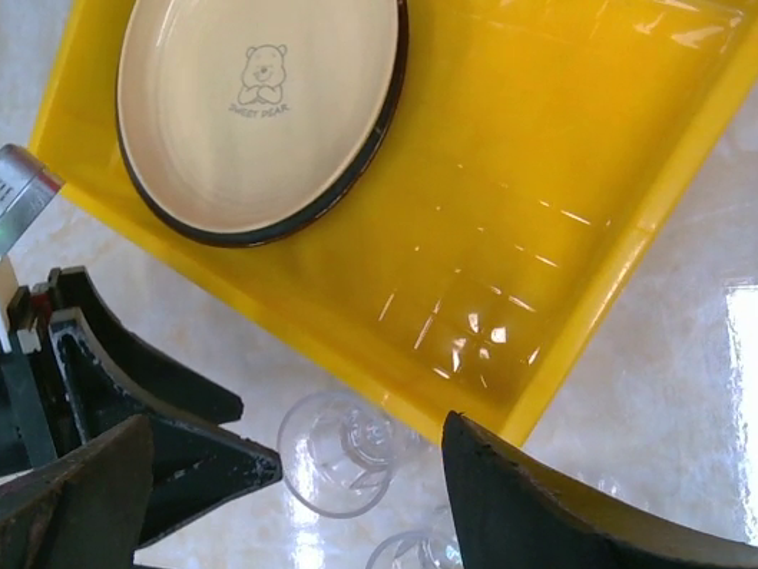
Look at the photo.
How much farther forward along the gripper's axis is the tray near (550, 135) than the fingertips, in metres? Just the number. 0.191
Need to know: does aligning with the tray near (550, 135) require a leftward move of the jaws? No.
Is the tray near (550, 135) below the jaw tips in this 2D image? No.
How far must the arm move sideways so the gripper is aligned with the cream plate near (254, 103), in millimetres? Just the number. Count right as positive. -33
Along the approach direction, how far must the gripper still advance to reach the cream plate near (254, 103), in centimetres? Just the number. 26.4
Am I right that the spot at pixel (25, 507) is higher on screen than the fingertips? No.
